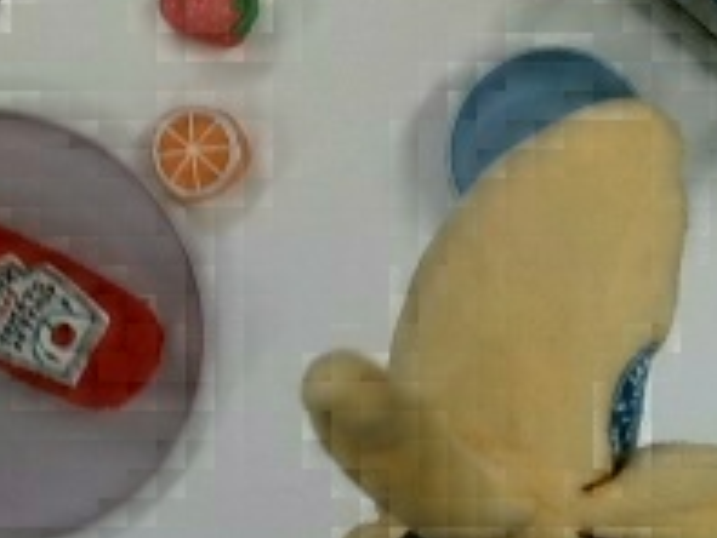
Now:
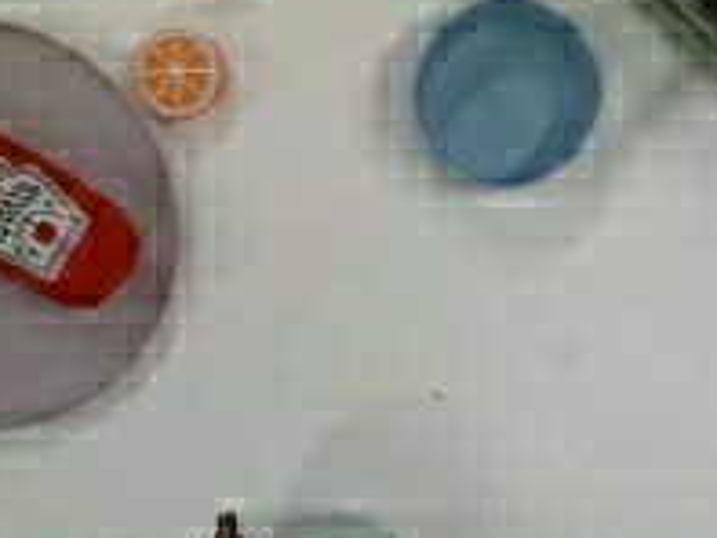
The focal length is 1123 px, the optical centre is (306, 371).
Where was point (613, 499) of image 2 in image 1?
hidden
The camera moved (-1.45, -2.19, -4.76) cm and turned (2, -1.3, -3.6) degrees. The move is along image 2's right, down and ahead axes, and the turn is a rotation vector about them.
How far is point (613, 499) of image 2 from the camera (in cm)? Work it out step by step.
In image 1: hidden, so can't triangulate
Depth ≈ 67.7 cm
